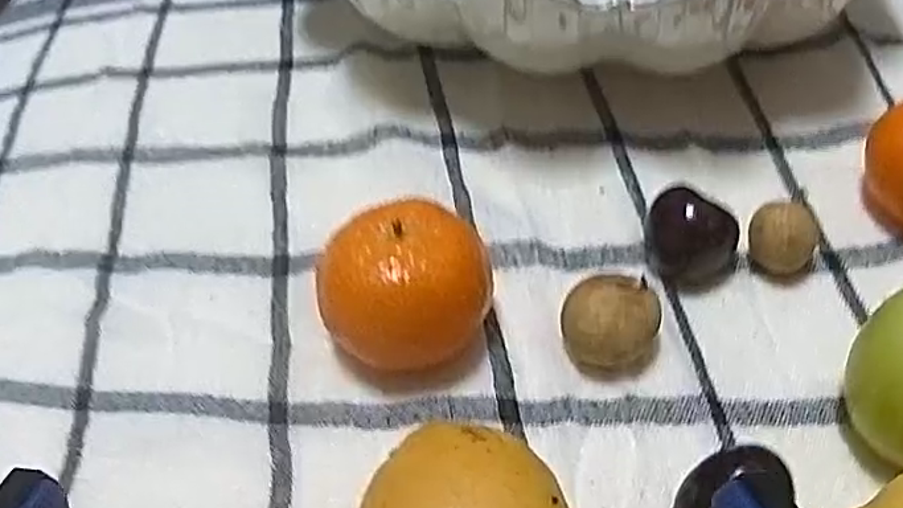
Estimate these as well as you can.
The white scalloped bowl near (583,0) is placed, relative to the orange near (405,285), to the right in this shot.
Vertical direction in the photo, the orange near (405,285) to the white scalloped bowl near (583,0): up.
